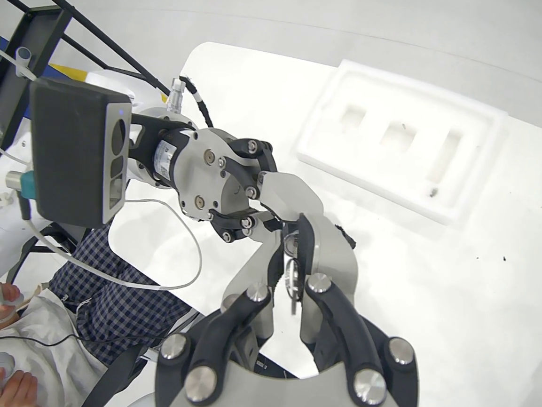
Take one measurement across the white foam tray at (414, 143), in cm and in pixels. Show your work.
True size ≈ 32.0 cm
Opposite edges: (319, 98), (484, 172)
Size in pixels = √((484 - 319)² + (172 - 98)²) = 181 px
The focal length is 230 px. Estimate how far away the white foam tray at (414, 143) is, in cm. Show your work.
Depth = focal length · true size / size in pixels = 230 · 32.0 / 181 = 40.7 cm
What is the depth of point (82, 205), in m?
0.111
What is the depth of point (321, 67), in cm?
46.4
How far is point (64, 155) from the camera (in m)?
0.099
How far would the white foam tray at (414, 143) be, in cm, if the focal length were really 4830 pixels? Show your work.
Depth = focal length · true size / size in pixels = 4830 · 32.0 / 181 = 853.9 cm
